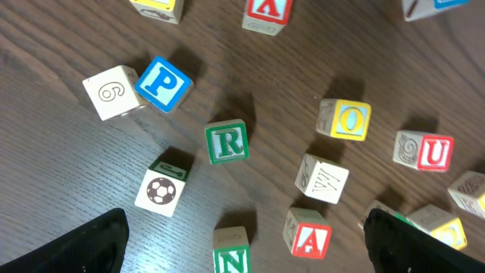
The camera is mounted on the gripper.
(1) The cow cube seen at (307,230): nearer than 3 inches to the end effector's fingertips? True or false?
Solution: false
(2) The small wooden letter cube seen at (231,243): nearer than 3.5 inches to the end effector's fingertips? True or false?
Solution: false
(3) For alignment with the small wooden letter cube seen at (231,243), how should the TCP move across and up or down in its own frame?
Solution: left 0.4 inches; down 3.8 inches
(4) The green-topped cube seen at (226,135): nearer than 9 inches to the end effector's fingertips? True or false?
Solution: true
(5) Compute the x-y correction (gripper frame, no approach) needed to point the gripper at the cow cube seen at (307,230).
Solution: right 2.1 inches; down 3.4 inches
